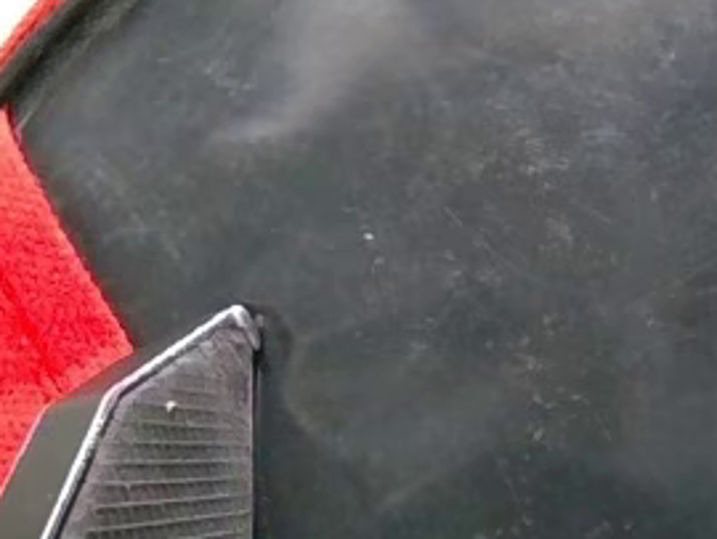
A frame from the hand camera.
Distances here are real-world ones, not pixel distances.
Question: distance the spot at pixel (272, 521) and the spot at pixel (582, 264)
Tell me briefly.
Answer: 0.041 meters or so.

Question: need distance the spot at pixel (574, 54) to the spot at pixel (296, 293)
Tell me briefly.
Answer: Around 0.041 meters, point to point.

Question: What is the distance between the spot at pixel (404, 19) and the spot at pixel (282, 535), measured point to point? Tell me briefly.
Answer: I get 0.058 meters.

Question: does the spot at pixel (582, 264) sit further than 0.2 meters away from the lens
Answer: No

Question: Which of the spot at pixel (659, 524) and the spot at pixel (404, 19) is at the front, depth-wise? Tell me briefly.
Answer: The spot at pixel (659, 524).

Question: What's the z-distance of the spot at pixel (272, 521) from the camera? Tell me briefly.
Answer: Around 0.106 meters.

